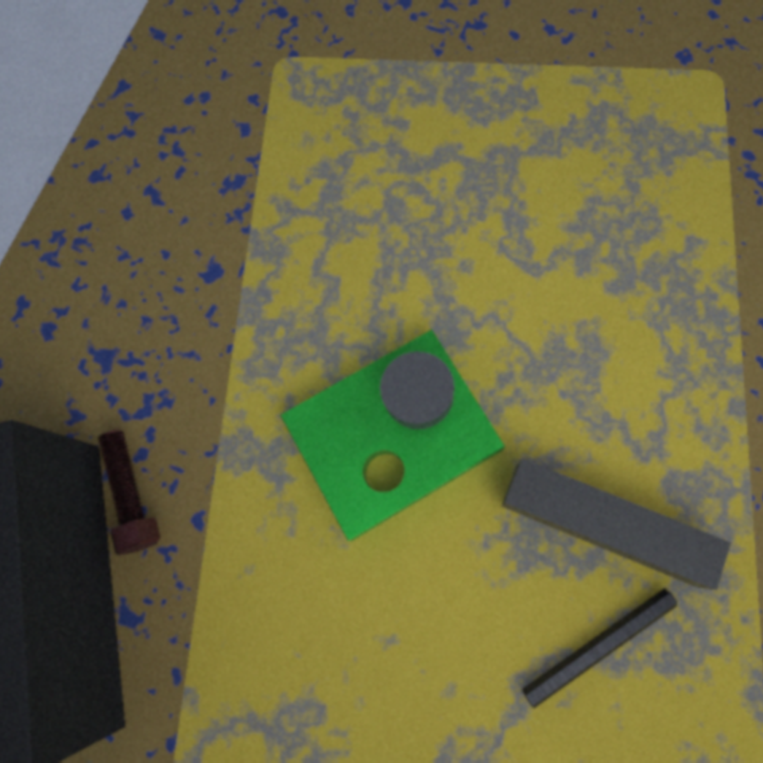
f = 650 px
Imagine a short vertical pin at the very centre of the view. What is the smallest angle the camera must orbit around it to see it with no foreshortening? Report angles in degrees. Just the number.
74

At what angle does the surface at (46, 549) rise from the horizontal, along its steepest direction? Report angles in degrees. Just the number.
90

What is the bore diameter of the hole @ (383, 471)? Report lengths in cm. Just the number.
1.9

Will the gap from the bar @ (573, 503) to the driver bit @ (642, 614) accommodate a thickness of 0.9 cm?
no

